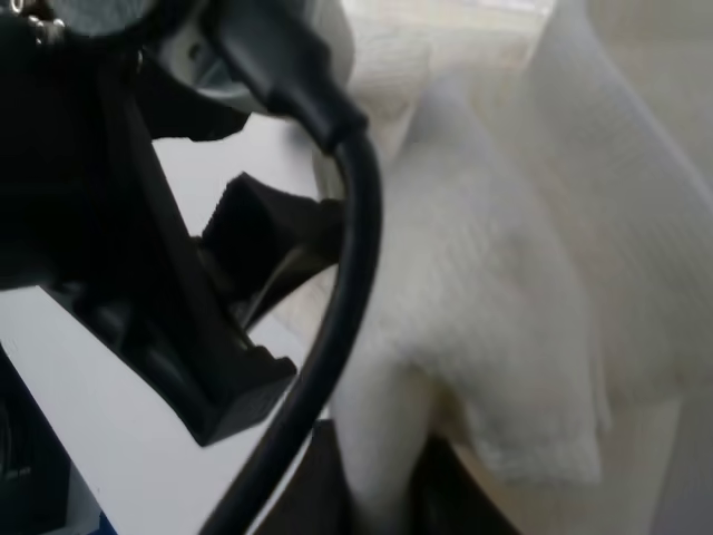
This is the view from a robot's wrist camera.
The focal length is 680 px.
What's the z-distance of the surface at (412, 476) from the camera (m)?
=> 0.095
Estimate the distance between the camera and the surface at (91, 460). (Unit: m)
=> 0.413
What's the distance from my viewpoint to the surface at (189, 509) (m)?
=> 0.328
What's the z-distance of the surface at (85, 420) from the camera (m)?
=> 0.413
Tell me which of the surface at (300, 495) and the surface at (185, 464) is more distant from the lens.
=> surface at (185, 464)
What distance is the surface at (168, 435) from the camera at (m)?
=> 0.337
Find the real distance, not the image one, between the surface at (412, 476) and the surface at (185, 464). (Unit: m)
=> 0.258
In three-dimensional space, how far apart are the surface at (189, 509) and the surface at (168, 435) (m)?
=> 0.037
